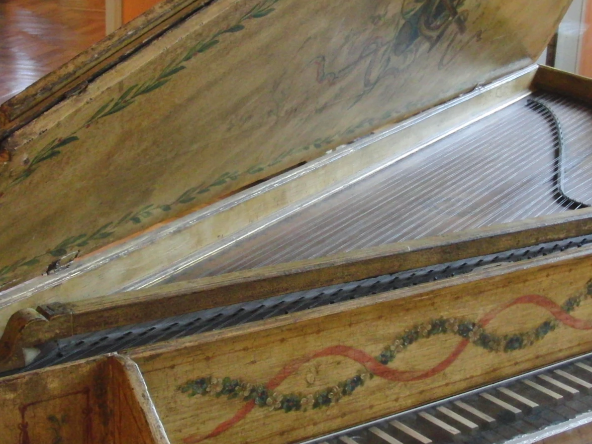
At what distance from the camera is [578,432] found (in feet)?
4.75

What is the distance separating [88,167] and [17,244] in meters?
0.13

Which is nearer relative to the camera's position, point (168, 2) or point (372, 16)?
point (168, 2)

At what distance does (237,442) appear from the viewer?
125cm

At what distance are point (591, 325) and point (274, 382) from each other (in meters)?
0.61

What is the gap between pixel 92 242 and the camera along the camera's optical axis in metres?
1.48

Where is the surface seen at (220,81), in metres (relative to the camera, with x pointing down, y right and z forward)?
(-0.19, -0.10, 1.45)

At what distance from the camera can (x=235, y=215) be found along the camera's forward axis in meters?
1.77

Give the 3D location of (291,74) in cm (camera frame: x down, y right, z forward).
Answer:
(-22, -1, 162)

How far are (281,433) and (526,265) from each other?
0.43m

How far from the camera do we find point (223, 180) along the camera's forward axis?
167 centimetres

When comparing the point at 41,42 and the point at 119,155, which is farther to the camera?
the point at 41,42

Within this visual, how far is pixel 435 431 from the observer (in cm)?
138

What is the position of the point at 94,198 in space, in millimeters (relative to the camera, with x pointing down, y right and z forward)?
(-30, -263, 1407)

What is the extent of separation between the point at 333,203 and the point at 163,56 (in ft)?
2.34

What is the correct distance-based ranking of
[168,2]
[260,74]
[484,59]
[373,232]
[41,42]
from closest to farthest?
[168,2] → [260,74] → [373,232] → [484,59] → [41,42]

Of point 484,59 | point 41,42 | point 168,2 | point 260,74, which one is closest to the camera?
point 168,2

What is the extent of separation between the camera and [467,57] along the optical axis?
2.18 m

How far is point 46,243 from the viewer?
139 cm

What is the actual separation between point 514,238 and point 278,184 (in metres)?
0.43

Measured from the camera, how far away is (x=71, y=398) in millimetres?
1089

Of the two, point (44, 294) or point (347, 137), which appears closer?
point (44, 294)

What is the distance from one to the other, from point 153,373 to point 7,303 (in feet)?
1.05
